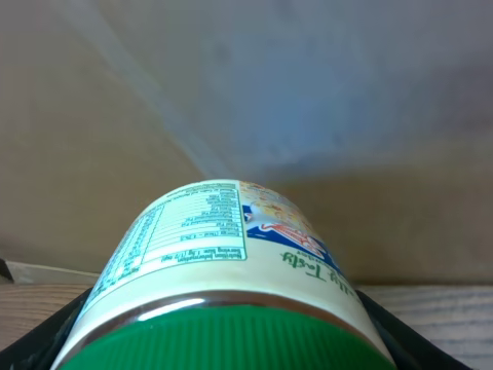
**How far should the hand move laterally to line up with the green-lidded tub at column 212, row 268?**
0.003 meters to the left

